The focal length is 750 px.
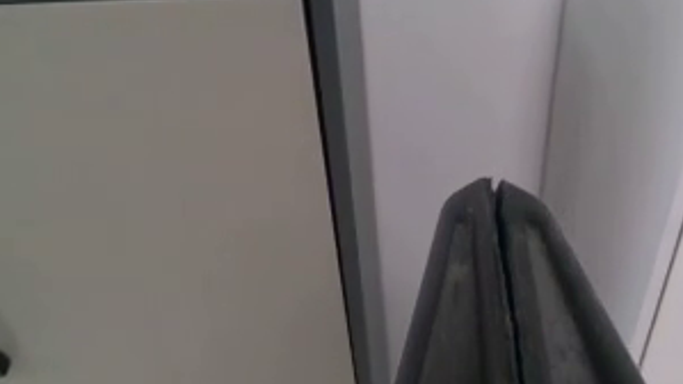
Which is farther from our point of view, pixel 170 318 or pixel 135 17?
pixel 170 318

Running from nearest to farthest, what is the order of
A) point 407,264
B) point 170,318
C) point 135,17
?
point 135,17
point 170,318
point 407,264

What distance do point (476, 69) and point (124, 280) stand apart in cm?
36.4

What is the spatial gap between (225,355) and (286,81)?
204 millimetres

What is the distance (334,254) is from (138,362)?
15.8 centimetres

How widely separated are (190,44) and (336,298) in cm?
16.5

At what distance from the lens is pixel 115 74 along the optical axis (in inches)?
13.12

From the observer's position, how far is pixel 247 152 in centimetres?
35.5

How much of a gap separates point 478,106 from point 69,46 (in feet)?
1.394

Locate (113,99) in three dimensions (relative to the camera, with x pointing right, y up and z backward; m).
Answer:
(-0.097, 0.039, -0.342)

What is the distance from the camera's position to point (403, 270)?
2.721 feet

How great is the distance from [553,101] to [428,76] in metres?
0.114

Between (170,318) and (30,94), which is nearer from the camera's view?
(30,94)

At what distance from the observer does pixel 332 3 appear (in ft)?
1.008

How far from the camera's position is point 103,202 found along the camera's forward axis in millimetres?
382

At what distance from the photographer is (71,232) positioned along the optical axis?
39.9 cm

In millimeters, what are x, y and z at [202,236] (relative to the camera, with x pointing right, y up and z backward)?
(-70, -23, -393)

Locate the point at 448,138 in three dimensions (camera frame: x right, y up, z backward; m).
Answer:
(0.101, 0.050, -0.706)

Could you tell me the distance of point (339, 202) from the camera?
14.63 inches

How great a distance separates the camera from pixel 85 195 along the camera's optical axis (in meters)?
0.381

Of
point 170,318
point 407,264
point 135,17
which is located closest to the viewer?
point 135,17

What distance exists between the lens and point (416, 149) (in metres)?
0.716
